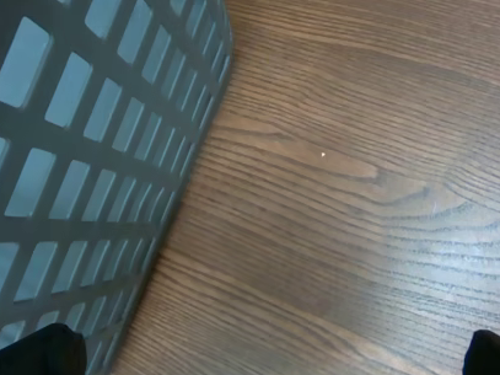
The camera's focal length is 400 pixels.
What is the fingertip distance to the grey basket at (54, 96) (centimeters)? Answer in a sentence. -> I'd put it at 11.4 cm.
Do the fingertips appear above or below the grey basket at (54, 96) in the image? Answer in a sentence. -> The fingertips appear below the grey basket at (54, 96) in the image.
